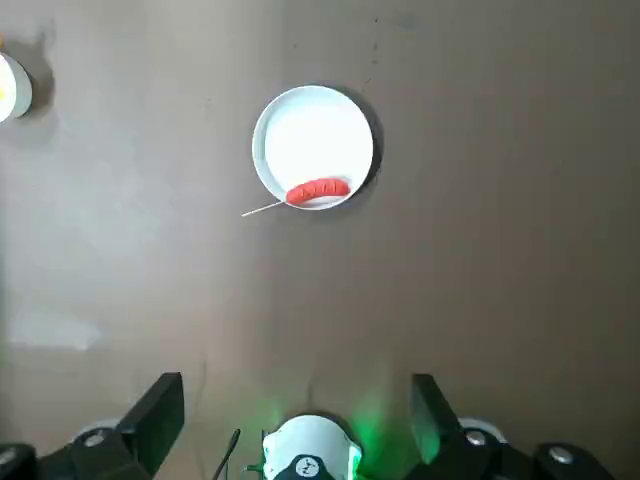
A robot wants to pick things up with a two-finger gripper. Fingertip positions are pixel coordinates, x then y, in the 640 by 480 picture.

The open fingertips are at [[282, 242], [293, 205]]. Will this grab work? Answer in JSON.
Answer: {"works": false, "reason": "finger_hits_object"}

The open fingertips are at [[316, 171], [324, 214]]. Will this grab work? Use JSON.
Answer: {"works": true}

